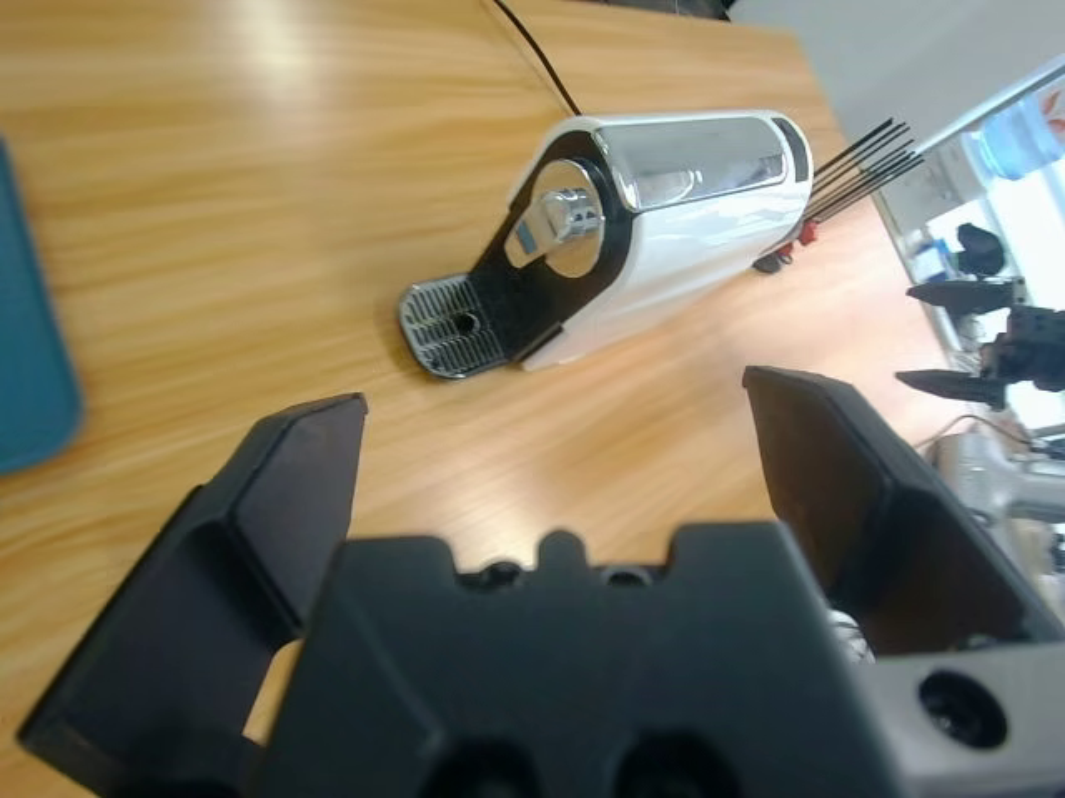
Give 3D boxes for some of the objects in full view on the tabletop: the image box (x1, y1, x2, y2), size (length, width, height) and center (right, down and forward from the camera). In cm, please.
- white coffee machine: [399, 111, 812, 379], [25.0, 10.2, 21.5], [4.7, -9.9, 38.6] cm

